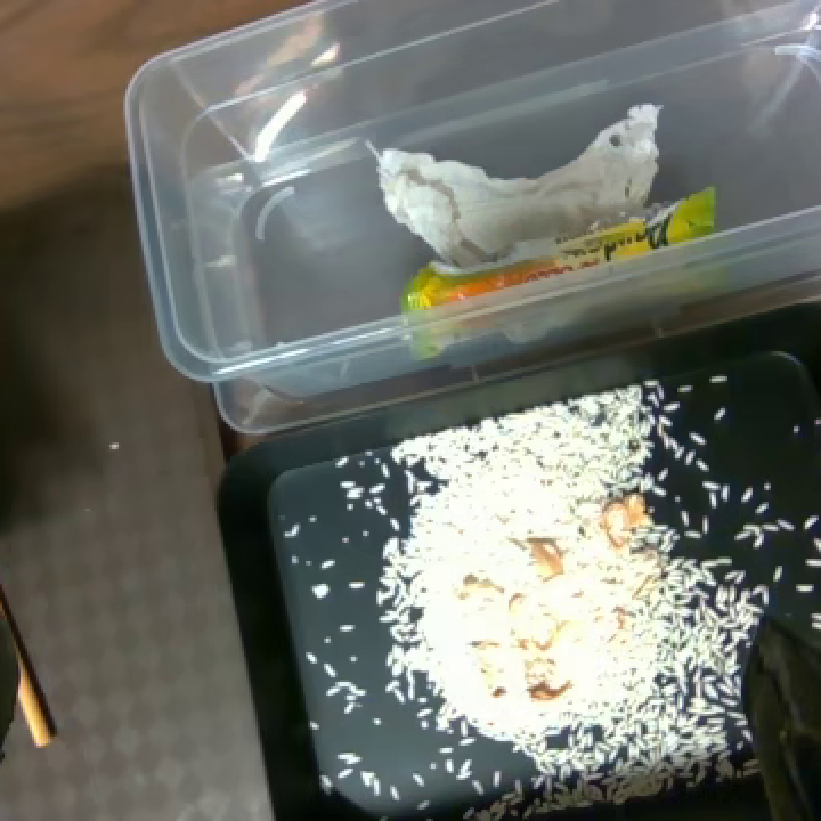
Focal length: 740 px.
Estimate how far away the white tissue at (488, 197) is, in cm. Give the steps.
Actual size: about 11.8 cm
Edge pixels: (392, 214), (657, 168)
Apparent size = sqrt((657 - 392)^2 + (214 - 168)^2) = 269 px
Depth = focal length * actual size / apparent size = 740 * 11.8 / 269 = 32.5 cm
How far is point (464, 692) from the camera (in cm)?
32.0
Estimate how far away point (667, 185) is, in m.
0.346
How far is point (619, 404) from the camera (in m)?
0.332
